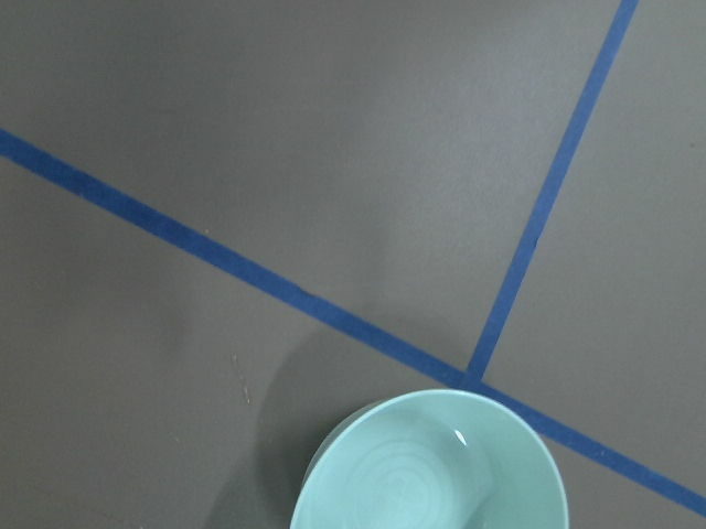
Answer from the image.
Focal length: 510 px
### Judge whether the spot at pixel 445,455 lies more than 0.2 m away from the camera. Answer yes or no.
Yes.

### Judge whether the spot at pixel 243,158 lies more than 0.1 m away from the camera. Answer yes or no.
Yes.

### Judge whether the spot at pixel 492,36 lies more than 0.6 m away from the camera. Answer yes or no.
No.

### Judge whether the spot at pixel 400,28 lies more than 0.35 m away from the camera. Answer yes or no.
No.

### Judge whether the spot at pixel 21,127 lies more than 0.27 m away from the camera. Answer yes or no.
No.

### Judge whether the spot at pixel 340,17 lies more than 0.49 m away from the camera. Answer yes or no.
No.

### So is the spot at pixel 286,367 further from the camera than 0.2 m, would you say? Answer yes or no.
Yes.

